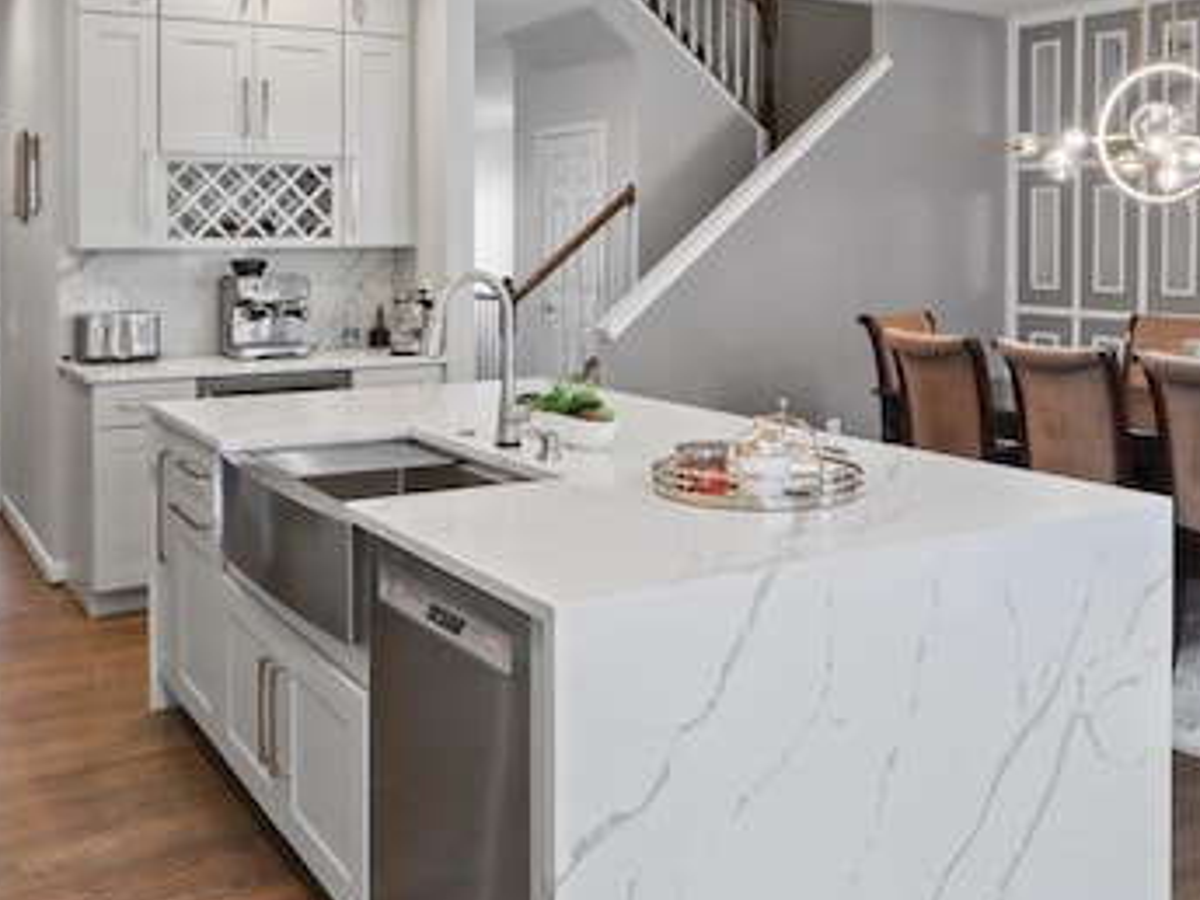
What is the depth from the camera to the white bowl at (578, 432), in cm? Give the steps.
Opposite edges: (526, 426), (616, 436)
Real span parallel to the image plane ≈ 19.8 cm
Span in pixels = sqrt((616 - 526)^2 + (436 - 426)^2) = 91 px
Focal length ≈ 1310 px
Depth = focal length * real span / span in pixels = 1310 * 19.8 / 91 = 285.0 cm
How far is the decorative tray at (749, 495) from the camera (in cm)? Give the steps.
Opposite edges: (651, 484), (863, 483)
Real span parallel to the image plane ≈ 37.9 cm
Span in pixels = sqrt((863 - 651)^2 + (484 - 483)^2) = 212 px
Depth = focal length * real span / span in pixels = 1310 * 37.9 / 212 = 234.2 cm
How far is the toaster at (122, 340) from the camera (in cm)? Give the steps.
Opposite edges: (73, 336), (161, 336)
Real span parallel to the image plane ≈ 33.7 cm
Span in pixels = 161 - 73 = 88 px
Depth = focal length * real span / span in pixels = 1310 * 33.7 / 88 = 501.7 cm
